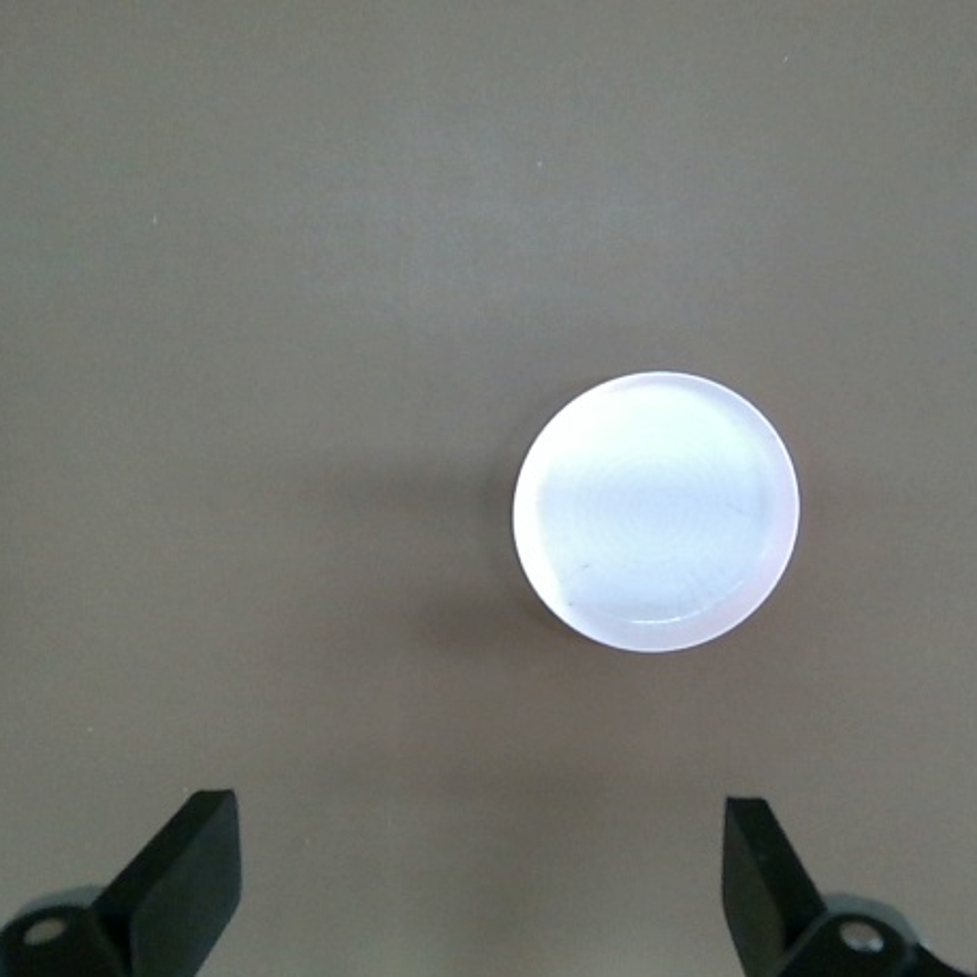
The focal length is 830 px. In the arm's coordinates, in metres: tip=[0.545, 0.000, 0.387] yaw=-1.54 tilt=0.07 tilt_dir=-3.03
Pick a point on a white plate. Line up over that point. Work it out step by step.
White plate: pixel (658, 485)
Spot straight below the gripper: (517, 502)
Error right in the image ≈ 0.092 m
Error up in the image ≈ 0.008 m
Image right, in the arm's axes = (cos(yaw), sin(yaw)) = (cos(-1.54), sin(-1.54)) = (0.031, -1.000)
Image up, in the arm's axes = (-sin(yaw), cos(yaw)) = (1.000, 0.031)
Move = error right × image right + error up × image up = 0.092 × (0.031, -1.000) + 0.008 × (1.000, 0.031) = (0.011, -0.092) m
Goal = tip + move = (0.545, 0.000) + (0.011, -0.092) = (0.556, -0.092) m
Length of the move = √(0.011² + (-0.092)²) = 0.093 m
Lined up before the move (within 0.02 m)? 0.093 ≥ 0.02, so no
